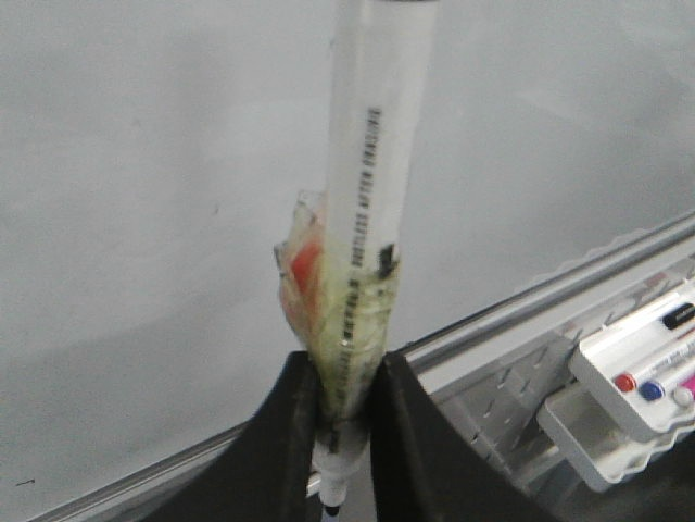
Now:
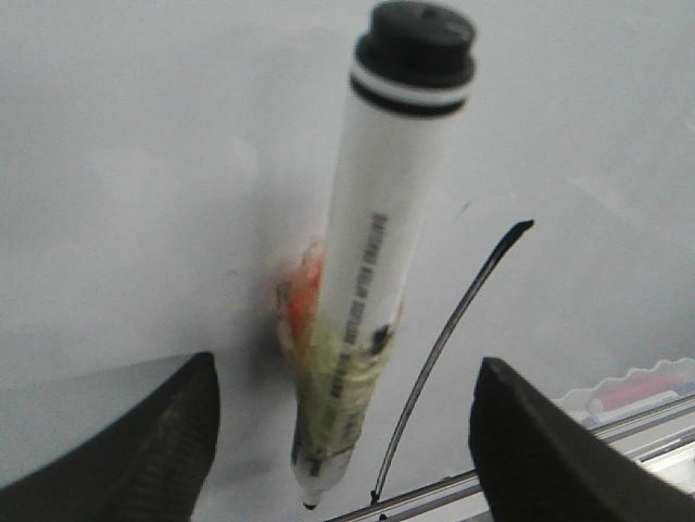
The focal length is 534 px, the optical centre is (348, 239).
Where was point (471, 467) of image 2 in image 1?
[431, 330]
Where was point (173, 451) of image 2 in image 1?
on the gripper
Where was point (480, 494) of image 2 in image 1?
[452, 363]
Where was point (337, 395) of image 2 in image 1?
moved
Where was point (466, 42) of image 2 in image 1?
out of view
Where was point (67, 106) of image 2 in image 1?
out of view
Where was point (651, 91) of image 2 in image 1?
out of view
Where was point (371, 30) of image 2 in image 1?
out of view
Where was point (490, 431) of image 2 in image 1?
on the gripper
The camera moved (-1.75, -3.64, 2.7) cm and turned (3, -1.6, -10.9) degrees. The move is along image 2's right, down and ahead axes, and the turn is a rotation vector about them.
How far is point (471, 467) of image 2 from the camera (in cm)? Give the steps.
Match in image 1: (431, 330)
Lens distortion: small
Corrected for the turn = (431, 330) rotated by (-3, 1.6, 10.9) degrees = (426, 375)
Parallax in y = 375 - 467 = -92 px
Pixels from centre = 375 - 239 = 136 px
Depth = (focal length × move down - pixels from centre × move ahead) / parallax = (534 × (-3.64) - 136 × 2.7) / (-92) = (-1943.76 - 367.2) / (-92) = -2310.96 / (-92) = 25.1 cm
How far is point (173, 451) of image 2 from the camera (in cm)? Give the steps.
Match in image 1: it moves with the camera, so can't triangulate
Depth by eye ≈ 8.7 cm
